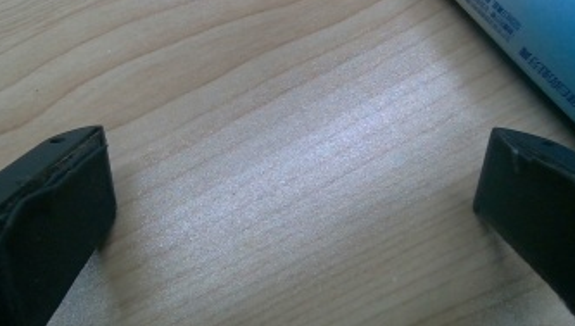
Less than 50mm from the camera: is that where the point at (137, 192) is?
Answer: No.
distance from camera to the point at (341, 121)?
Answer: About 110mm.
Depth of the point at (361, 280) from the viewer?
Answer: About 96mm.
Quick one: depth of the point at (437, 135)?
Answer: About 111mm.
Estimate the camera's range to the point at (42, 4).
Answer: About 118mm.
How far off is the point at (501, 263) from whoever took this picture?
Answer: About 100mm.
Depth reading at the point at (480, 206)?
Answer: About 100mm.
